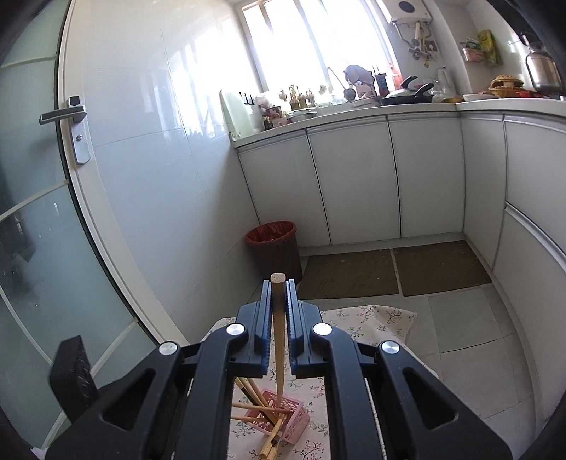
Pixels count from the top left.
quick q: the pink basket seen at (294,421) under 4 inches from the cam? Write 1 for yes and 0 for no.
0
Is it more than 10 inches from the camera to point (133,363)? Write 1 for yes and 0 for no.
1
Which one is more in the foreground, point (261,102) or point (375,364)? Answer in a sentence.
Point (375,364) sits closer.
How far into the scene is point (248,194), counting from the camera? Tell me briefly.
48.1 inches, roughly.
